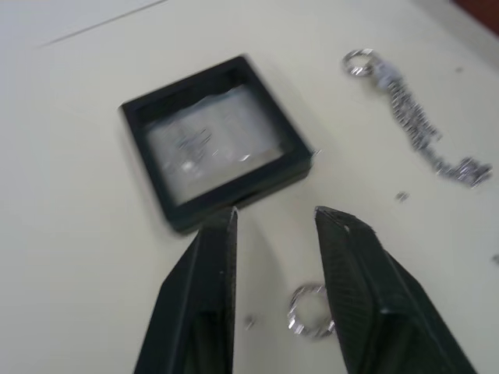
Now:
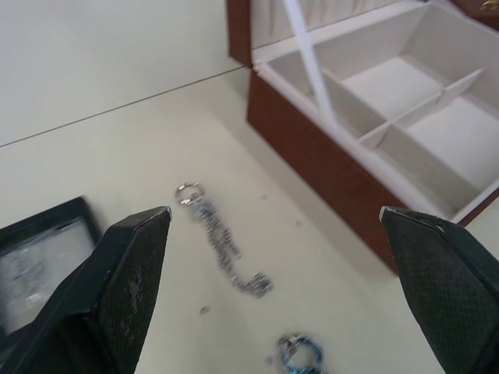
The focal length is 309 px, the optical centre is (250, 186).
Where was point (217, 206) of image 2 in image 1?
[400, 78]
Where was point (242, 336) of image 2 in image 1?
[456, 229]
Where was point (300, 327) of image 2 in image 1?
out of view
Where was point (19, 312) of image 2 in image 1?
[190, 180]
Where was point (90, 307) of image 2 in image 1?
on the gripper
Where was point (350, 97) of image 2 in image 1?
out of view
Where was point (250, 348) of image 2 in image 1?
[469, 243]
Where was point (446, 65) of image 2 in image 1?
out of view
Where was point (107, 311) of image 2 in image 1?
on the gripper
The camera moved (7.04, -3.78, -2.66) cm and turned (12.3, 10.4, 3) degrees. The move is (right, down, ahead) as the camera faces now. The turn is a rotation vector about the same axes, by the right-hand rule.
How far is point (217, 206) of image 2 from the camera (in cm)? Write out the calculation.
Same point in image 1: (400, 78)
Lens distortion: small
Corrected for the turn = (400, 78) rotated by (-12.3, -10.4, -3) degrees = (327, 147)
Parallax in x = 327 - 217 = 110 px
Pixels from centre = 327 - 250 = 77 px
Depth = (focal length * move right - pixels from centre * move ahead) / parallax = (309 * 7.04 - 77 * (-2.66)) / 110 = (2175.36 - (-204.82)) / 110 = 2380.18 / 110 = 21.6 cm
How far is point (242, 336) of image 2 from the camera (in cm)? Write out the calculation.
Same point in image 1: (456, 229)
Lens distortion: small
Corrected for the turn = (456, 229) rotated by (-12.3, -10.4, -3) degrees = (394, 283)
Parallax in x = 394 - 242 = 152 px
Pixels from centre = 394 - 250 = 144 px
Depth = (focal length * move right - pixels from centre * move ahead) / parallax = (309 * 7.04 - 144 * (-2.66)) / 152 = (2175.36 - (-383.04)) / 152 = 2558.4 / 152 = 16.8 cm
